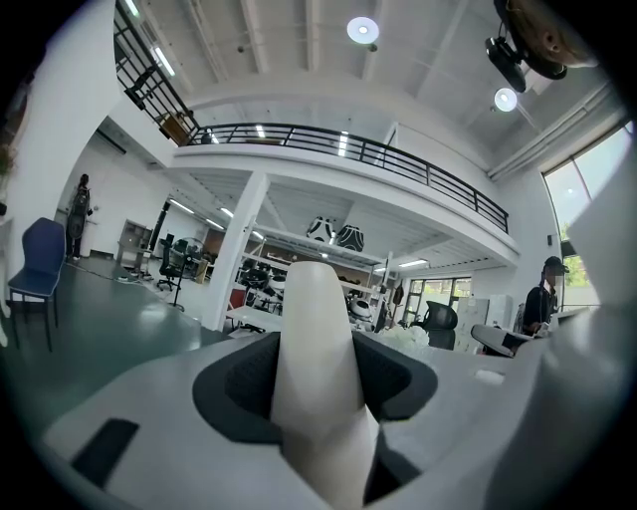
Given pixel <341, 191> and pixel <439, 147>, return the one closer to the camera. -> Pixel <341, 191>.
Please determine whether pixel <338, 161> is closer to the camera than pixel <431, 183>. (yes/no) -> Yes.
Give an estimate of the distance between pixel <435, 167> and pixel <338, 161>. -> 1.96m.
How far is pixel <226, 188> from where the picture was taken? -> 3.28m.
